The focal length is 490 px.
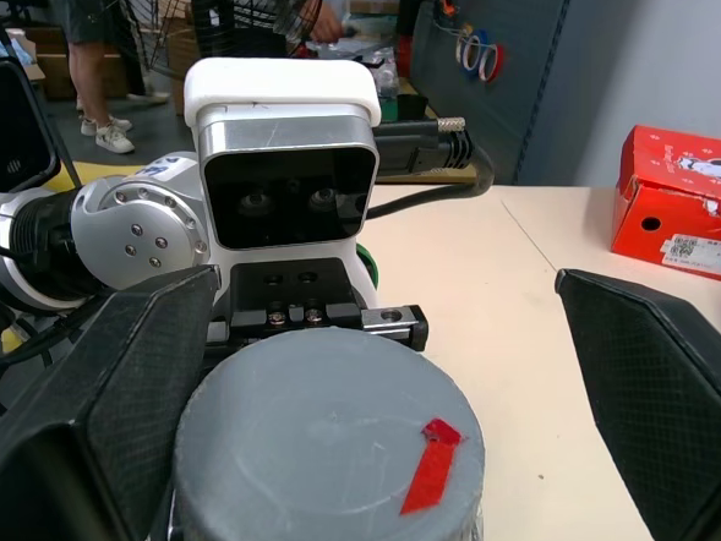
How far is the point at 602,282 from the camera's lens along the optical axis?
3.38 inches

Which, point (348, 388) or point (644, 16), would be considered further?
point (644, 16)

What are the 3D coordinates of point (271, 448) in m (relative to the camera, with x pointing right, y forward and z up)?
(-0.013, 0.070, -0.026)

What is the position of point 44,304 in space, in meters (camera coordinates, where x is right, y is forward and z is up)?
(-0.170, 0.259, -0.018)

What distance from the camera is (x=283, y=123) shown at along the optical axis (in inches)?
4.55

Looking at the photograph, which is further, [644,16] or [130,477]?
[644,16]

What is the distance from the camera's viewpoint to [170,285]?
0.249 ft

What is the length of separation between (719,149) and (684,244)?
0.639ft

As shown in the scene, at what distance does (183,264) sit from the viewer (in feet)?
0.759

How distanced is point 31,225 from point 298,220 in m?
0.185

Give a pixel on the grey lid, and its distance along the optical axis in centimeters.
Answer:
(325, 449), 7.0 centimeters

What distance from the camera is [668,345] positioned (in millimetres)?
67

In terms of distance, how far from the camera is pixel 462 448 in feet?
0.239

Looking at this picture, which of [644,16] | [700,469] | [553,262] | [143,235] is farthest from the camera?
[644,16]

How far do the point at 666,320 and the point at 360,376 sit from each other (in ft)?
0.153

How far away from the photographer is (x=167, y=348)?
70mm

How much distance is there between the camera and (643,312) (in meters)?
0.073
